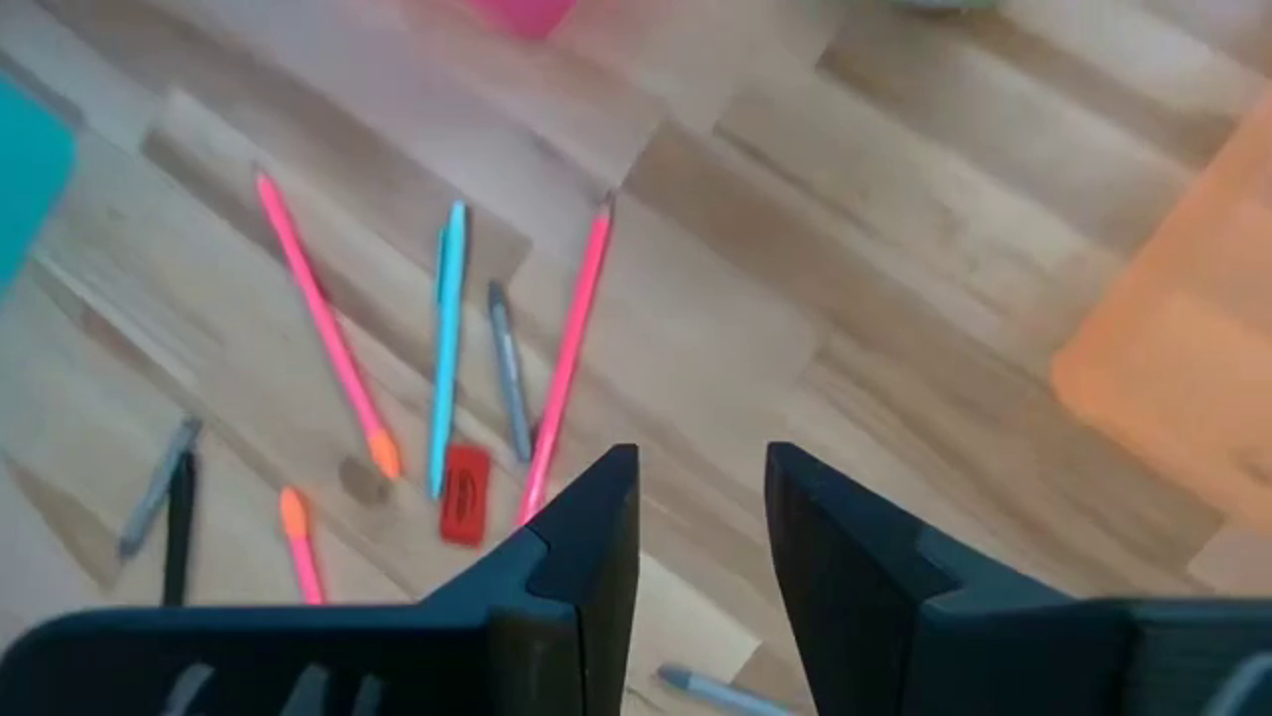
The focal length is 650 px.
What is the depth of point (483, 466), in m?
0.315
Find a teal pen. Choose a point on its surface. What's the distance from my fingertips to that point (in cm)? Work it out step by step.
Where the fingertips would meet: at (710, 468), depth ≈ 10.9 cm
Teal pen: at (452, 241), depth ≈ 31.6 cm
Ahead = object depth − fingertip depth = 31.6 − 10.9 = 20.7 cm
Right of the fingertips ≈ -10.7 cm
Down from the fingertips ≈ -7.6 cm
Distance = √(ahead² + right² + down²) = √(20.7² + (-10.7)² + (-7.6)²) = 24.5 cm
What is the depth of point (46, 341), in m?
0.371
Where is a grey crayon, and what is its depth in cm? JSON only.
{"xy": [187, 434], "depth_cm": 35.0}
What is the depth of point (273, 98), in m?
0.344
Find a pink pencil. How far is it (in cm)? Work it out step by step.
Position in the image: (382, 444)
Edge pixels: (262, 171), (395, 478)
Apparent size = √((395 − 262)² + (478 − 171)²) = 335 px
Physical size ≈ 18.0 cm
Distance from the camera = focal length × physical size / apparent size = 650 × 18.0 / 335 = 34.9 cm
